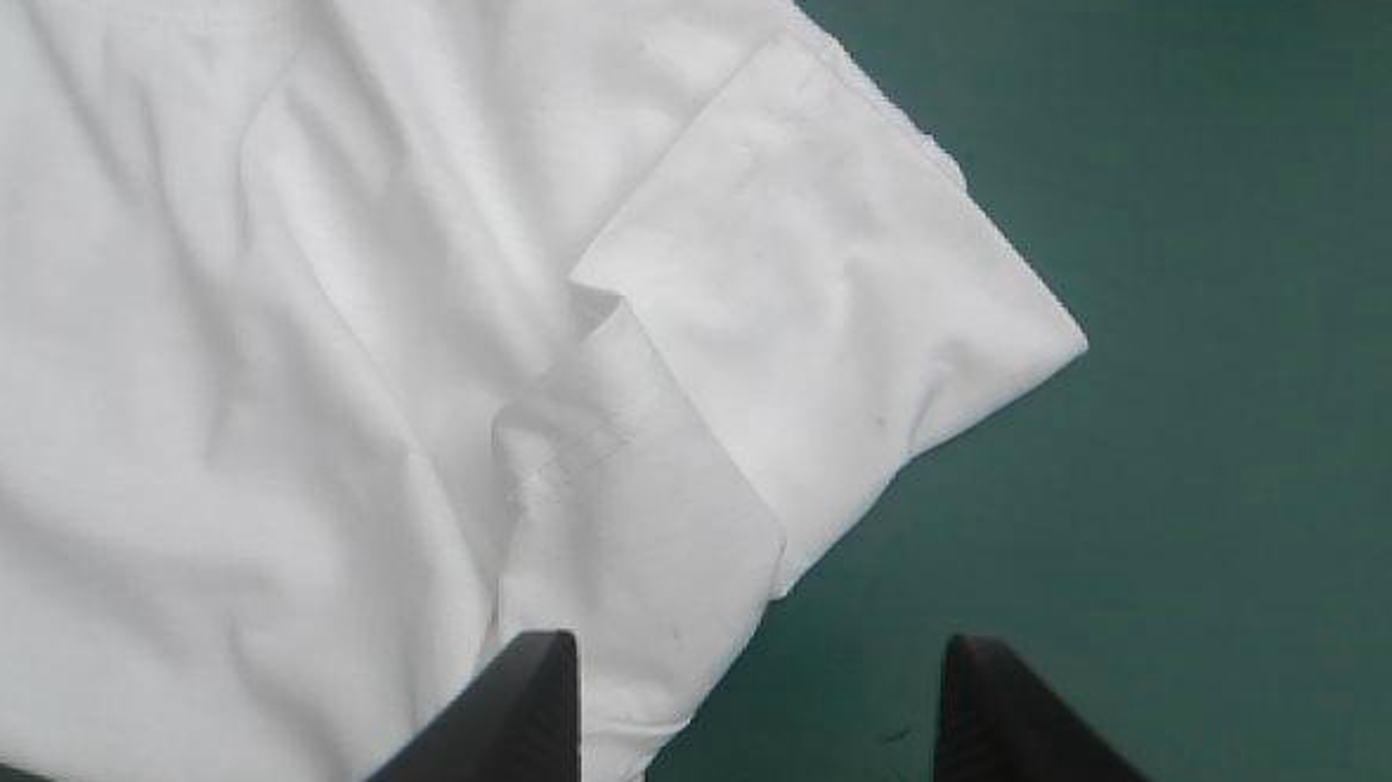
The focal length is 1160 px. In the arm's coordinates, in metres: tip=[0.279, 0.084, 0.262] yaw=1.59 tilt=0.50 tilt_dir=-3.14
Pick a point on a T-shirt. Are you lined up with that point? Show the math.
T-shirt: at (478, 277)
Where the gripper would land: (741, 641)
Error right in the picture ~ -0.070 m
Error up in the picture ~ 0.091 m
Picture right, in the arm's axes = (cos(yaw), sin(yaw)) = (cos(1.59), sin(1.59)) = (-0.019, 1.000)
Picture up, in the arm's axes = (-sin(yaw), cos(yaw)) = (-1.000, -0.019)
Move = error right * picture right + error up * picture up = -0.070 * (-0.019, 1.000) + 0.091 * (-1.000, -0.019) = (-0.090, -0.072) m
New position = tip + move = (0.279, 0.084) + (-0.090, -0.072) = (0.189, 0.012) m
Distance to move = sqrt((-0.090)**2 + (-0.072)**2) = 0.115 m
Lined up (within 0.02 m)? 0.115 >= 0.02, so no
